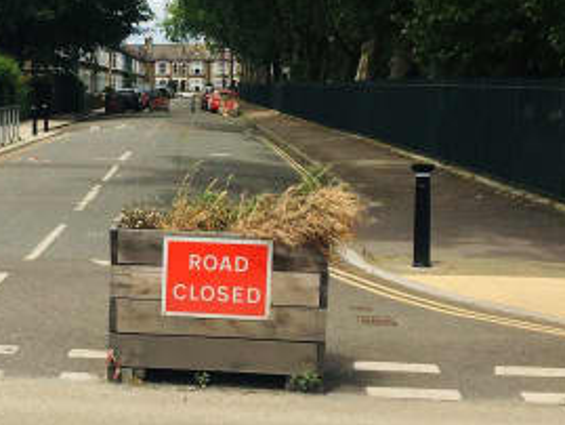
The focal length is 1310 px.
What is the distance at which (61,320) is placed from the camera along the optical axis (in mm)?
9736

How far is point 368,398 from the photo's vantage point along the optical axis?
784cm

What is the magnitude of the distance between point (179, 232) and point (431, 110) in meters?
22.1

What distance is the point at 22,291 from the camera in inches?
433

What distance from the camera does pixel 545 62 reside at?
28.6 meters

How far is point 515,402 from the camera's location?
7927 millimetres

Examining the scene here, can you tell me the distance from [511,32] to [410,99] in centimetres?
640

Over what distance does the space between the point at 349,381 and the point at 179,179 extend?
1611cm

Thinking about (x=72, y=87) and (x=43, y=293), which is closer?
(x=43, y=293)

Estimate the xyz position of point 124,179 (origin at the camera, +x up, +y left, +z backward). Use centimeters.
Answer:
(60, 287, -2389)

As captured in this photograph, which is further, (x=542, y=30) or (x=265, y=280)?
(x=542, y=30)

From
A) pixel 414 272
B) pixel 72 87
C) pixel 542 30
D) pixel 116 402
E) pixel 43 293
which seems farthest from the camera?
pixel 72 87

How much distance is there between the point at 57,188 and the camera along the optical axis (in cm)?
2186

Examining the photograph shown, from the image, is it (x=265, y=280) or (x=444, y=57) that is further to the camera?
(x=444, y=57)

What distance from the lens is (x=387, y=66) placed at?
52.8 metres

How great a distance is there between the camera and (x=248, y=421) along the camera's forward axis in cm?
706

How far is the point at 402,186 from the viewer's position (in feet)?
75.3

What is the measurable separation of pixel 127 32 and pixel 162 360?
58615 mm

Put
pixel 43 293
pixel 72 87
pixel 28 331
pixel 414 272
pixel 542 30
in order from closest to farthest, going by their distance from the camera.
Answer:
pixel 28 331
pixel 43 293
pixel 414 272
pixel 542 30
pixel 72 87

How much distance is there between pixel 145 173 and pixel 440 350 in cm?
1663

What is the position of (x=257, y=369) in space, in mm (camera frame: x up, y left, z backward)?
(-926, 154, -7831)

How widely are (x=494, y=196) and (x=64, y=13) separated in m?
40.9

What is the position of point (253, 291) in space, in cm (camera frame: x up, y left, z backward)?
(-46, 18, -777)
